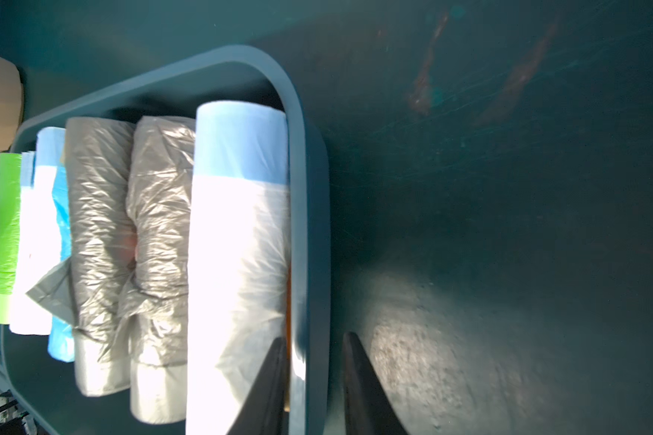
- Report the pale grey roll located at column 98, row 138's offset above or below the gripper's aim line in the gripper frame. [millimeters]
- 59mm up
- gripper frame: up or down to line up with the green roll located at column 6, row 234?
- Down
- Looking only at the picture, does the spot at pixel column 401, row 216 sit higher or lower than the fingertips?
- Higher
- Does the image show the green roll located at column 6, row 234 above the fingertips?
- Yes
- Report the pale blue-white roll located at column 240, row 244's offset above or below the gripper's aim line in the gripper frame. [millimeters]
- 29mm up
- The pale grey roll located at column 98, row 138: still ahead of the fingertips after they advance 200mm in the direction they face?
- No
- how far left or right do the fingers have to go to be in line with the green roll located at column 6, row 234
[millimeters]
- 282mm to the left
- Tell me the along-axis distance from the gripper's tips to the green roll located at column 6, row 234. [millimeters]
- 137mm
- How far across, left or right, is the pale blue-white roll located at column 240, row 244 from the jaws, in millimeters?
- 32mm to the left
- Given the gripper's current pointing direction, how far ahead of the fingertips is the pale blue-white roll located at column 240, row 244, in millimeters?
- 29mm
